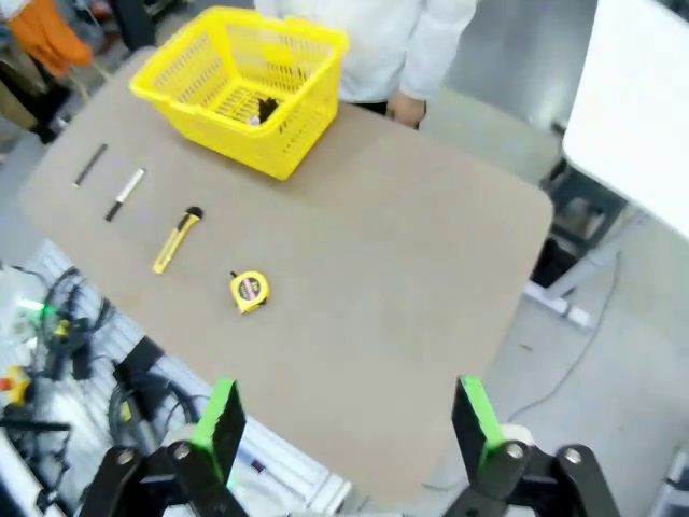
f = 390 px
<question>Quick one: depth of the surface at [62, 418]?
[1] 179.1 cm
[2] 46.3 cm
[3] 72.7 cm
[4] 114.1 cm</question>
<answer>[3] 72.7 cm</answer>
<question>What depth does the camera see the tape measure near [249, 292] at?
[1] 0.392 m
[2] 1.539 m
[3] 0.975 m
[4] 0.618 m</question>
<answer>[4] 0.618 m</answer>
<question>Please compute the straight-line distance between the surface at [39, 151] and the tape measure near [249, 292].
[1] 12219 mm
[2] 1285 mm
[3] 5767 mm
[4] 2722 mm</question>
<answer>[4] 2722 mm</answer>
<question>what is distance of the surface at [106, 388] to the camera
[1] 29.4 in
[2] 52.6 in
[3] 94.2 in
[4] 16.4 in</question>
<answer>[1] 29.4 in</answer>
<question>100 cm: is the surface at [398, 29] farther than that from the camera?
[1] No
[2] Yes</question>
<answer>[1] No</answer>
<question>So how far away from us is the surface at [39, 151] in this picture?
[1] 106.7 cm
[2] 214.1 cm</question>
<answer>[2] 214.1 cm</answer>
